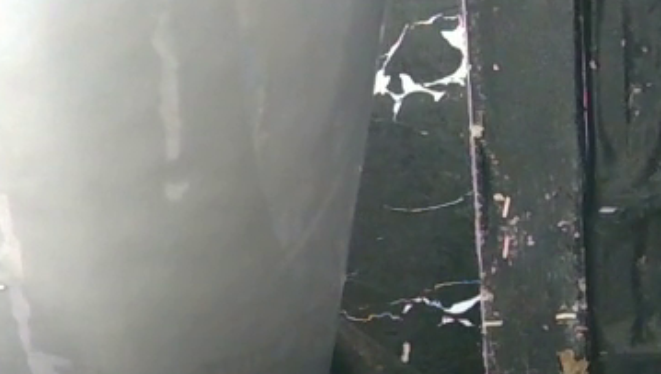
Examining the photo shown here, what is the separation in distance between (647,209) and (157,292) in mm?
248

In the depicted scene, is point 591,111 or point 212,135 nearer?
point 212,135

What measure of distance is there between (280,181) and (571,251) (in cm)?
23.9

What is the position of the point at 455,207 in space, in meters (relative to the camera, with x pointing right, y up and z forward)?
(0.041, -0.007, 0.293)

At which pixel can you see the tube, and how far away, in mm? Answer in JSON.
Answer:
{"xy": [105, 207], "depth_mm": 66}

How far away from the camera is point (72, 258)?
0.07 metres

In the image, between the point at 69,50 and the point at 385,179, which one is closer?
the point at 69,50

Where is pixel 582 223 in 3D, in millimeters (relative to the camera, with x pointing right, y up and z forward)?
(83, -13, 295)

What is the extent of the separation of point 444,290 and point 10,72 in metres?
0.25

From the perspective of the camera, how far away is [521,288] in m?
0.30

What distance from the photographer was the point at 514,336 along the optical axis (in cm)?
30.0

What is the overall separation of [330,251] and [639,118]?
22.4cm

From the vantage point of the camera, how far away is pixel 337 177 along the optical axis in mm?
83

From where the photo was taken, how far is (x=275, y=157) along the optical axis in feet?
0.24

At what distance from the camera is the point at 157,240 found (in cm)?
7.0

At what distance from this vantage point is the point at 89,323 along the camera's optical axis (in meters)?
0.07

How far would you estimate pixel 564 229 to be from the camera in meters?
0.30

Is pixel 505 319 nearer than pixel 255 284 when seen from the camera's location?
No
